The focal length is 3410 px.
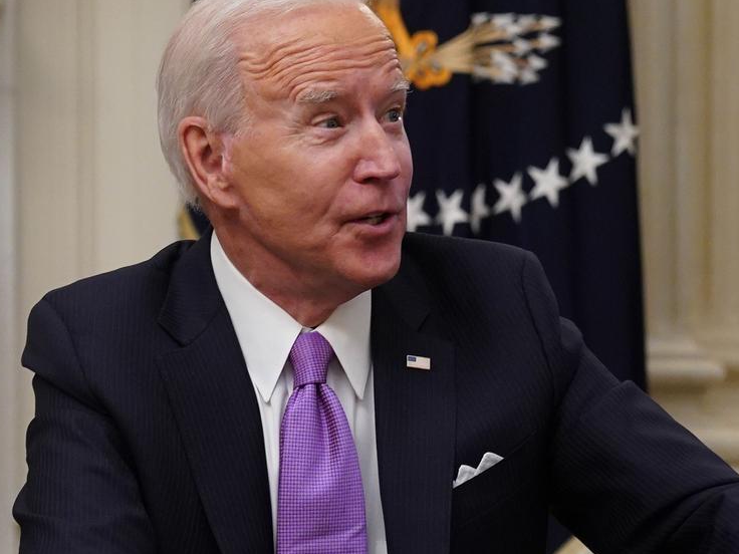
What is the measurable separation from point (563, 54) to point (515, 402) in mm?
3393

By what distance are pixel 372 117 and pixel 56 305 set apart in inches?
17.1

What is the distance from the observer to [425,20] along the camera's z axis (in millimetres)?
6869

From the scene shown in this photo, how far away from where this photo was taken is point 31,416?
7.07 metres

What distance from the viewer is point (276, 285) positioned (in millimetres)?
3757

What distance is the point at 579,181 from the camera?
709cm

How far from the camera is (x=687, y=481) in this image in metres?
3.66

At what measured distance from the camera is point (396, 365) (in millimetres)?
3729

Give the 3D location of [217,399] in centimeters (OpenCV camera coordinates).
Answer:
(-16, 13, 361)

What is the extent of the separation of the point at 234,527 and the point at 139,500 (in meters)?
0.11

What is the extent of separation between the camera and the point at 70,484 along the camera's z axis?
345cm

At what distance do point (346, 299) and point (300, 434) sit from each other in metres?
0.27

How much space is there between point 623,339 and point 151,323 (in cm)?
348

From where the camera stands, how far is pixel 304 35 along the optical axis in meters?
3.51

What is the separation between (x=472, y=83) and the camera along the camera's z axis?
699 cm

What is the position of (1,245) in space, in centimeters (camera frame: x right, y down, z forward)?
(-75, -6, 700)

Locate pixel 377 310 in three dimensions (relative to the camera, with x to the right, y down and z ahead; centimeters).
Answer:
(1, 4, 383)

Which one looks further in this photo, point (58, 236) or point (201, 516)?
point (58, 236)

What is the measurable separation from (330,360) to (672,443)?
1.27ft

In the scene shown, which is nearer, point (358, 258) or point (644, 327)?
point (358, 258)

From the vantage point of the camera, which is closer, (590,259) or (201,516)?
(201,516)
